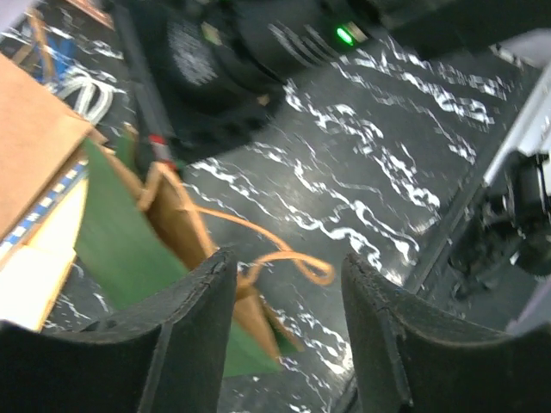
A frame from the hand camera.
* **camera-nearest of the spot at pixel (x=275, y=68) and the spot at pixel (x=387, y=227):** the spot at pixel (x=275, y=68)
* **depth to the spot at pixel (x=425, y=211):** 50cm
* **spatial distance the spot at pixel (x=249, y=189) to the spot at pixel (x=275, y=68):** 36cm
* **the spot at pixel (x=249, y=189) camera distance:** 52cm
